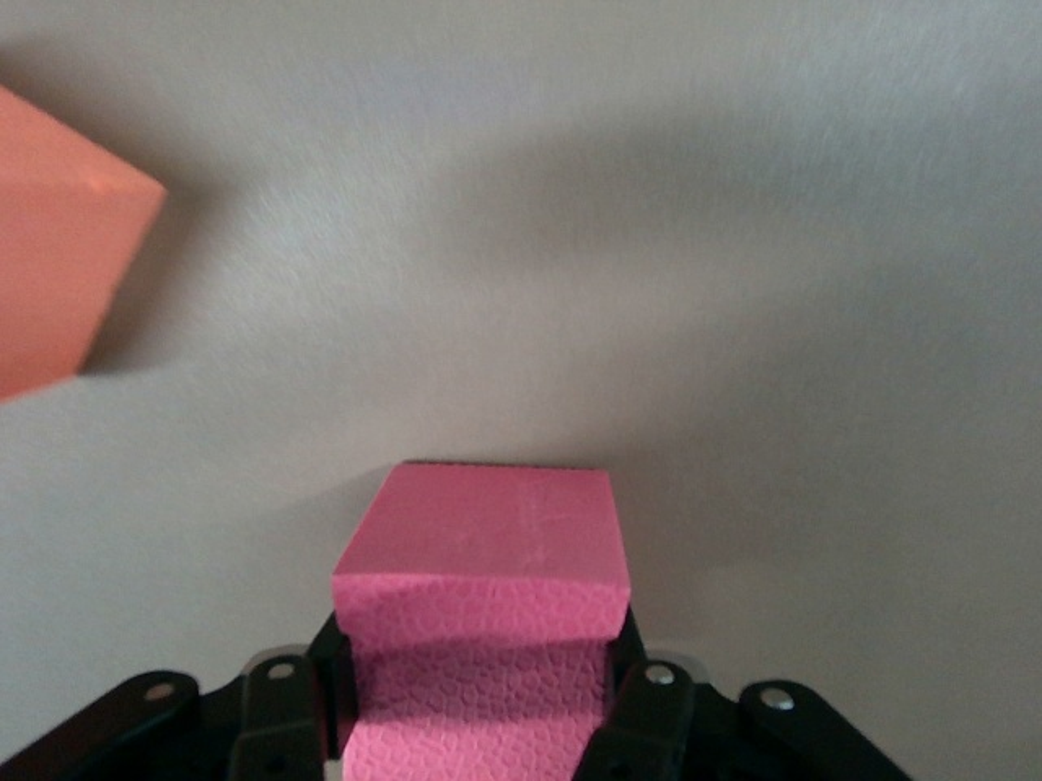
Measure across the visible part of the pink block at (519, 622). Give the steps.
True size ≈ 5.9 cm
Opposite edges: (339, 622), (621, 622)
Size in the image = 621 − 339 = 282 px
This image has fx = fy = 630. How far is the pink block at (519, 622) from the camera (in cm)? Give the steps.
Depth = focal length × true size / size in the image = 630 × 5.9 / 282 = 13.2 cm
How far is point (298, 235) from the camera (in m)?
0.166
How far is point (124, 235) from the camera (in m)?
0.158
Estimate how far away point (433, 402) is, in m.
0.178
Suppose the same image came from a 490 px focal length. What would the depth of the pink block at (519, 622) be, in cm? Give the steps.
Depth = focal length × true size / size in the image = 490 × 5.9 / 282 = 10.3 cm
